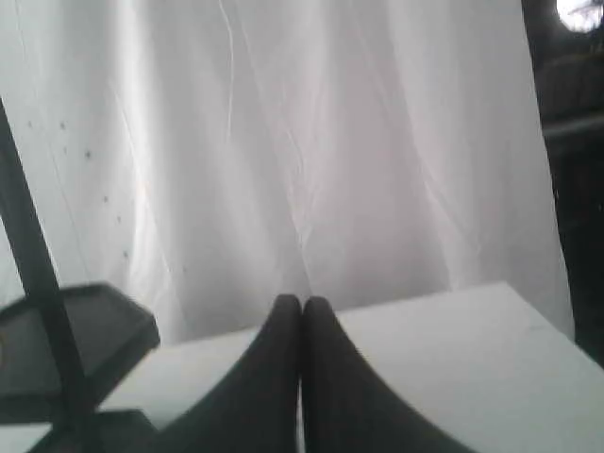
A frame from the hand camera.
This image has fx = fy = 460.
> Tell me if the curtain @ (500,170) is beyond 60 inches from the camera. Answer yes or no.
no
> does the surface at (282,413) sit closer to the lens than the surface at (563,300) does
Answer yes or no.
yes
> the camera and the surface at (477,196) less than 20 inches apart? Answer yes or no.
no
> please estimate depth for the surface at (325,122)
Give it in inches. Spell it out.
thirty-two inches
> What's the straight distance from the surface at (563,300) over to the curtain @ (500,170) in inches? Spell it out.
eleven inches
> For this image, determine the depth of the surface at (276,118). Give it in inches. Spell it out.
thirty-two inches
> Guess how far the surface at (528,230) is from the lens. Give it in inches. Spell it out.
thirty-three inches
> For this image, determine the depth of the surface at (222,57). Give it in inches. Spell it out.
thirty-two inches
